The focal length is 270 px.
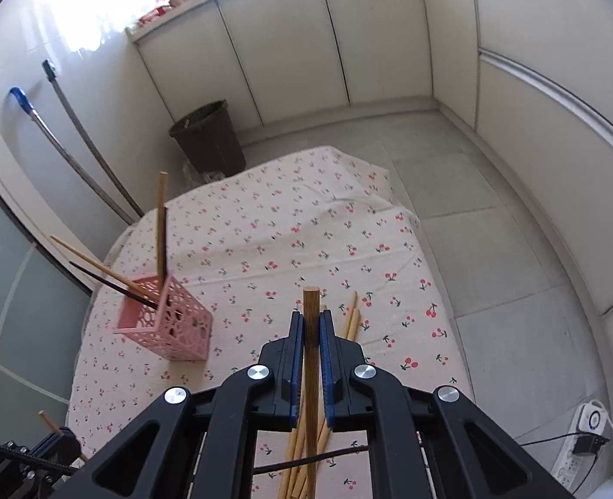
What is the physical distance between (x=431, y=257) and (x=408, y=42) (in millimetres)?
911

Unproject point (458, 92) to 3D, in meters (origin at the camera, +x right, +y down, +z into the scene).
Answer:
(0.568, -0.594, 0.756)

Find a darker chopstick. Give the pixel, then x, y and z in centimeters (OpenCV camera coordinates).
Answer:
[311,402], at (0.2, 8.2, 12.6)

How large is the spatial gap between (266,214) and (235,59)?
87.5cm

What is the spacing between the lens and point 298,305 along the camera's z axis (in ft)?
1.04

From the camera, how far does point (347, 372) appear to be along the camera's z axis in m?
0.08

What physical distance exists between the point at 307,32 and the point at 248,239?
0.93 metres

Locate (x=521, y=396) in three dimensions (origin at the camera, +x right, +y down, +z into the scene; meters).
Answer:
(0.429, 0.291, 0.340)

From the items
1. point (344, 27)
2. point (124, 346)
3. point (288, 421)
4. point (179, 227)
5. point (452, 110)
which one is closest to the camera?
point (288, 421)

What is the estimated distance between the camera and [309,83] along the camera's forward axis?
0.98 meters

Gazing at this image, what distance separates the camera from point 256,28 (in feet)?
2.52

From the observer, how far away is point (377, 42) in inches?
32.26

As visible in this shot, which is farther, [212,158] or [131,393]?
[212,158]

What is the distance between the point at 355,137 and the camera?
1.04 meters

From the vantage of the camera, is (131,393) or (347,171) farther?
(347,171)

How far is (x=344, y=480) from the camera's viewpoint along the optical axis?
0.18 metres

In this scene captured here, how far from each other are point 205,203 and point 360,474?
0.51 meters

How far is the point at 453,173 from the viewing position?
2.523 feet
